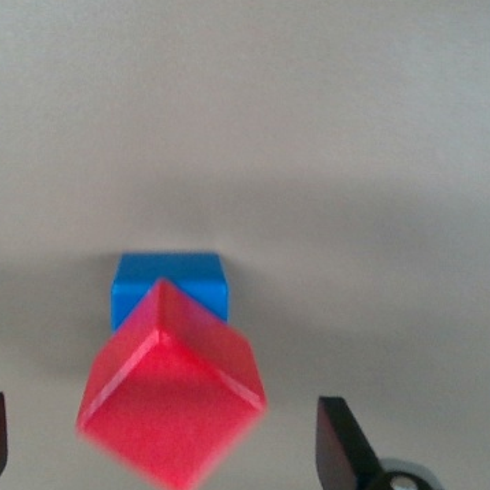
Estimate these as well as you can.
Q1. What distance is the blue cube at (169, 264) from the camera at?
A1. Roughly 25.1cm from the viewpoint.

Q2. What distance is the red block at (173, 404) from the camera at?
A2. Roughly 18.1cm from the viewpoint.

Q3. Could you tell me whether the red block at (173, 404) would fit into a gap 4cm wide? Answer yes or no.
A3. no

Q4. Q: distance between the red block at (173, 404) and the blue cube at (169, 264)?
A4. Close to 8.1cm.

